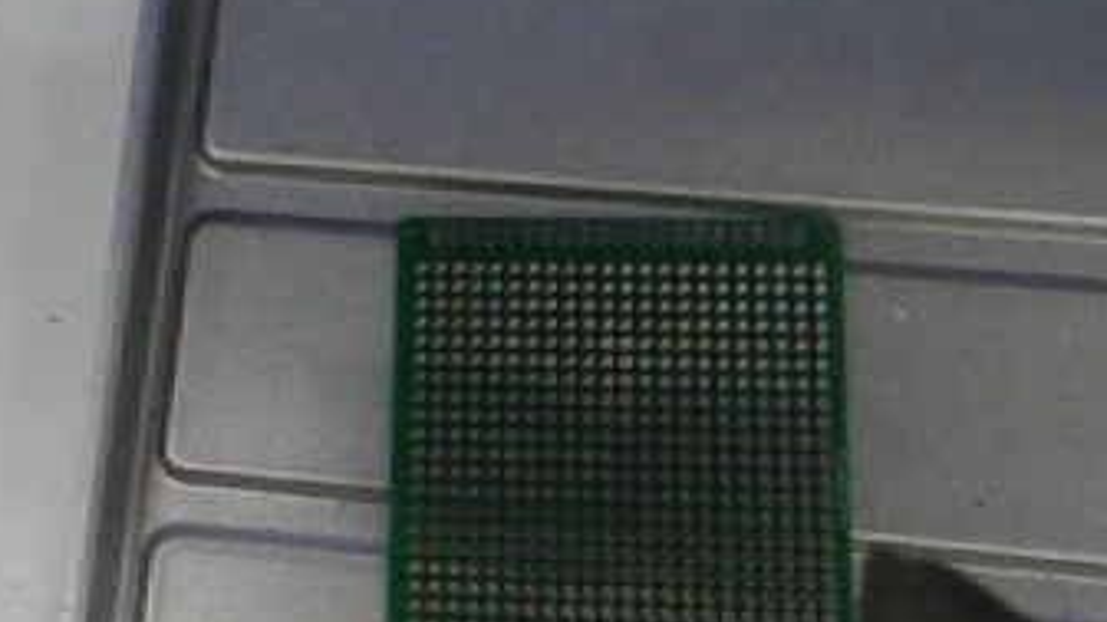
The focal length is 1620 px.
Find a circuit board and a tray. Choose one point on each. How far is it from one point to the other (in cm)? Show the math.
Circuit board: at (617, 521), depth ≈ 21.7 cm
Tray: at (284, 594), depth ≈ 22.0 cm
Gap in the image plane ≈ 4.6 cm
Depth gap = 22.0 - 21.7 = 0.3 cm
Distance = sqrt(gap in the image plane^2 + depth gap^2) = sqrt(4.6^2 + 0.3^2) = 4.6 cm
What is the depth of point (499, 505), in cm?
21.9
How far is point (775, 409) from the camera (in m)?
0.218
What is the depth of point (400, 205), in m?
0.230
